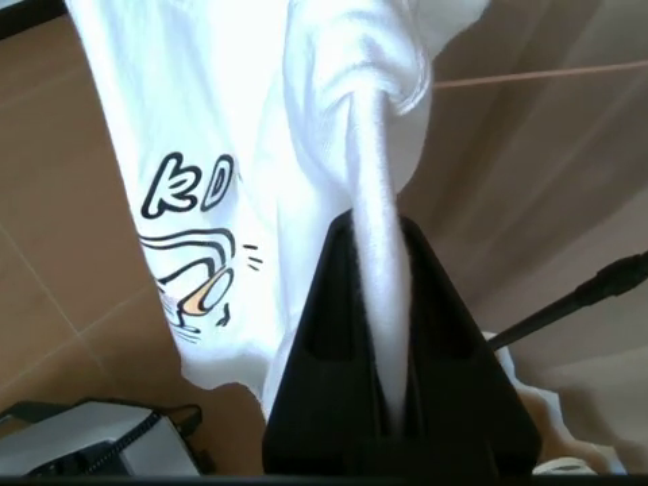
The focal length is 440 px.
- what depth is pixel [38, 131] at
- About 135.8 cm.
- what depth is pixel [610, 50] at
- About 51.1 cm.
- what depth is pixel [87, 191] at
- About 128.7 cm.
